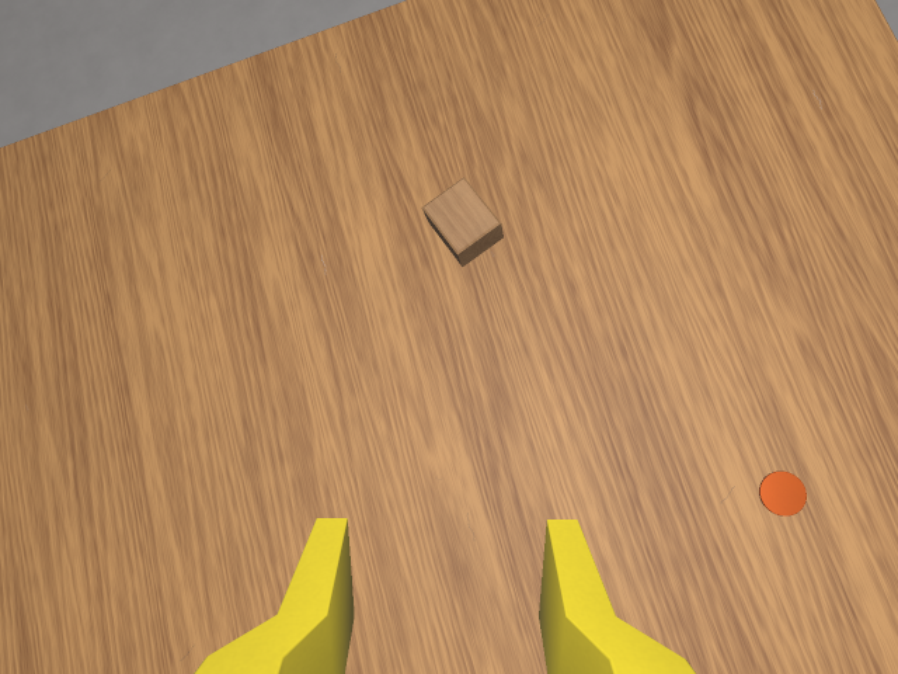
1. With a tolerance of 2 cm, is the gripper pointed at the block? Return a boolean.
True
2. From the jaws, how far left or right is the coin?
Right 16.7 cm.
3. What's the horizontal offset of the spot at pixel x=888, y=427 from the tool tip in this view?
Right 22.2 cm.
